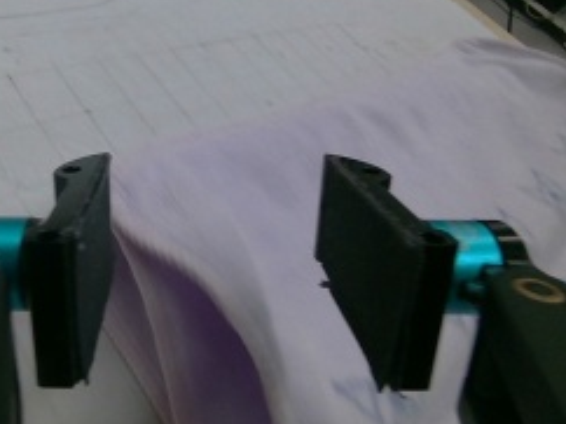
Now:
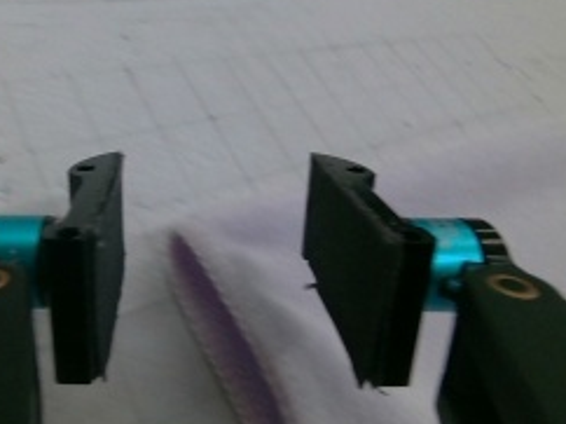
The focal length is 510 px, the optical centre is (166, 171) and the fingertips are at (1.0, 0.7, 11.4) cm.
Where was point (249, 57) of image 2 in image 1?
[123, 57]
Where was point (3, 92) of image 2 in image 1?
out of view
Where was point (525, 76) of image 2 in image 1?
[379, 55]
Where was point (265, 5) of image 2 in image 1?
[139, 13]
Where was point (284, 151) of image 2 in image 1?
[154, 133]
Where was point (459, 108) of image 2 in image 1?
[317, 86]
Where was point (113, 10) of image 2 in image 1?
out of view
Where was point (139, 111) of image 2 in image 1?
[20, 110]
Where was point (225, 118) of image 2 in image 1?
[100, 110]
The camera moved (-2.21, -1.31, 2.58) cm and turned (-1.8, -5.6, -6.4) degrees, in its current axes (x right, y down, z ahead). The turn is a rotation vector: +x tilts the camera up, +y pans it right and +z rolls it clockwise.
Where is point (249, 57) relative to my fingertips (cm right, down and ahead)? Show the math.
In image 1: (123, 57)
Lens distortion: small
With the camera's turn undone = (123, 57) rotated by (1.8, 5.6, 6.4) degrees = (187, 39)
Parallax in x = 187 - 249 = -62 px
Pixels from centre = 187 - 166 = 21 px
Depth = (focal length * move right - pixels from centre * move ahead) / parallax = (510 * (-2.21) - 21 * 2.58) / (-62) = (-1127.1 - 54.18) / (-62) = -1181.28 / (-62) = 19.1 cm
Right of the camera = (x - centre x) * depth / focal length = (249 - 166) * 19.1 / 510 = 3.1 cm
Down from the camera = (y - centre y) * depth / focal length = (57 - 171) * 19.1 / 510 = -4.3 cm
Offset = (right, down, depth) - fingertips = (3.1, -4.3, 19.1) - (1.0, 0.7, 11.4) = (2.1, -5.0, 7.7) cm
Would the fingertips close on that exact spot? no
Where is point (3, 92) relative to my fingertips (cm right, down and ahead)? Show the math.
In image 1: out of view, so can't triangulate
Depth ~ 13.9 cm
Right of the camera = (x - centre x) * depth / focal length = (3 - 166) * 13.9 / 510 = -4.4 cm
Down from the camera = (y - centre y) * depth / focal length = (92 - 171) * 13.9 / 510 = -2.2 cm
Offset = (right, down, depth) - fingertips = (-4.4, -2.2, 13.9) - (1.0, 0.7, 11.4) = (-5.4, -2.9, 2.5) cm
Would the fingertips close on that exact spot? no
